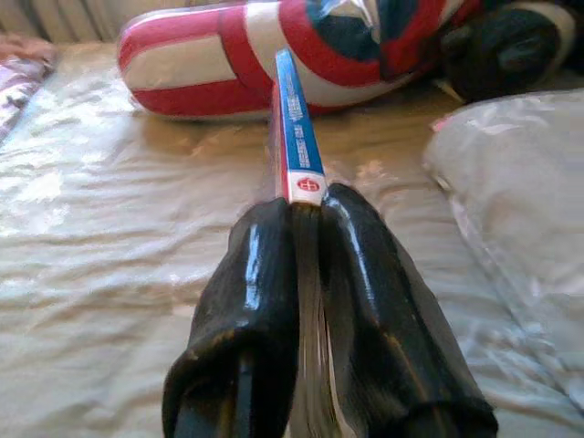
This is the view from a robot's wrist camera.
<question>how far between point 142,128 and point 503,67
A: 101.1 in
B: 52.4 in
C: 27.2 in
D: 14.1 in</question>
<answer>C: 27.2 in</answer>
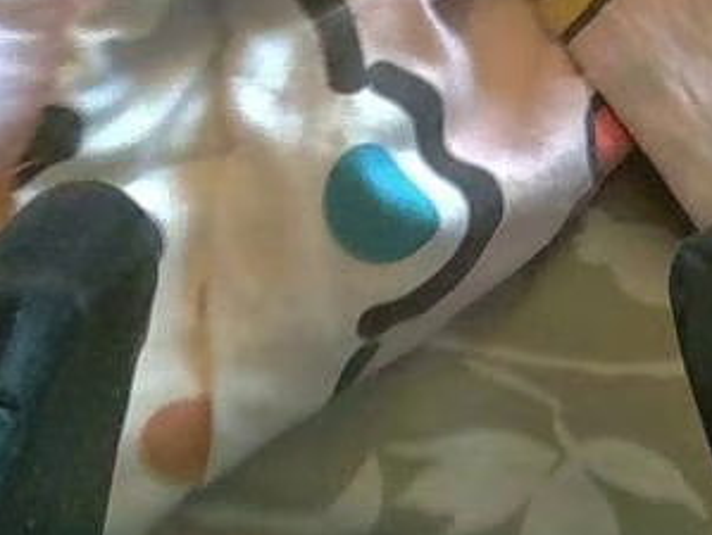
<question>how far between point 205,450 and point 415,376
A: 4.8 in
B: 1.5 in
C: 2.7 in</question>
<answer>C: 2.7 in</answer>
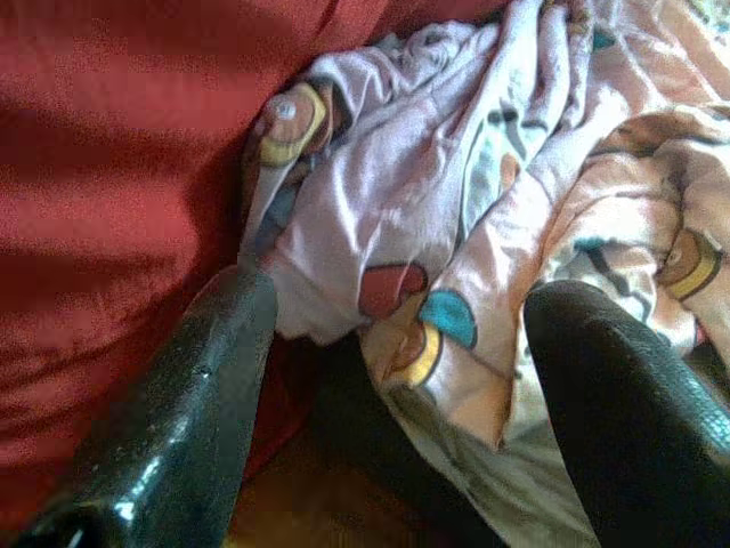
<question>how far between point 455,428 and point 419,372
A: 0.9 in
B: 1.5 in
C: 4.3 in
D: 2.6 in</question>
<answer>D: 2.6 in</answer>
